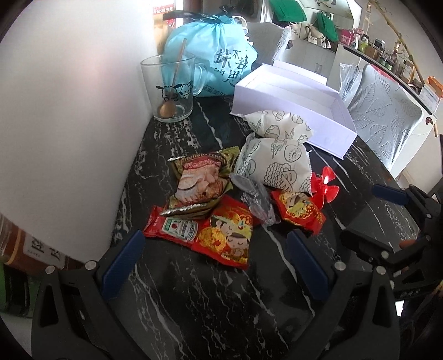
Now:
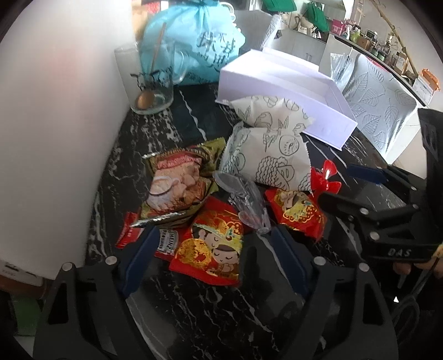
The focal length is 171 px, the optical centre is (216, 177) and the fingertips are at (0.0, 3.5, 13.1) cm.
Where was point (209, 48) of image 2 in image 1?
[225, 64]
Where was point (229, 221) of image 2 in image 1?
[241, 214]
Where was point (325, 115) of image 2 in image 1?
[328, 127]
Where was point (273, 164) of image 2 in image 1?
[279, 169]
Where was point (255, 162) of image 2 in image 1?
[264, 167]
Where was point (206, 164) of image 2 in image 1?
[224, 167]
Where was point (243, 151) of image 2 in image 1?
[254, 157]
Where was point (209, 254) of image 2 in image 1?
[223, 241]
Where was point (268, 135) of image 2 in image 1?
[275, 145]
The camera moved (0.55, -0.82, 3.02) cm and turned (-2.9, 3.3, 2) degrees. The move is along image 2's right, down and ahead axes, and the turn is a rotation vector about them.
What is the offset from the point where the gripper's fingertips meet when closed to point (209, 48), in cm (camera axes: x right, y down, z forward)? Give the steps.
In image 1: (225, 64)
Lens distortion: too large to triangulate
Depth ≈ 21.6 cm
Right of the camera ≈ -1.0 cm
Down from the camera ≈ -20.8 cm
From the fingertips = (right, down, depth) − fingertips = (-1.0, -20.8, 21.6) − (0.0, 3.5, 13.1) = (-1.0, -24.3, 8.5) cm
Between the fingers? no
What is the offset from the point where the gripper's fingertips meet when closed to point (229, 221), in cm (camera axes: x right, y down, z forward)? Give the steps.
In image 1: (241, 214)
Lens distortion: small
Corrected for the turn = (241, 214) rotated by (2.9, -3.3, -2) degrees = (232, 204)
Parallax in y = 204 − 221 = -17 px
Pixels from centre = 204 − 177 = 27 px
Depth = (focal length × move down − pixels from centre × move ahead) / parallax = (171 × (-0.82) − 27 × 3.02) / (-17) = (-140.22 − 81.54) / (-17) = -221.76 / (-17) = 13.0 cm
Right of the camera = (x − centre x) × depth / focal length = (229 − 216) × 13.0 / 171 = 1.0 cm
Down from the camera = (y − centre y) × depth / focal length = (221 − 177) × 13.0 / 171 = 3.3 cm
From the fingertips = (right, down, depth) − fingertips = (1.0, 3.3, 13.0) − (0.0, 3.5, 13.1) = (1.0, -0.2, -0.1) cm
Between the fingers? yes
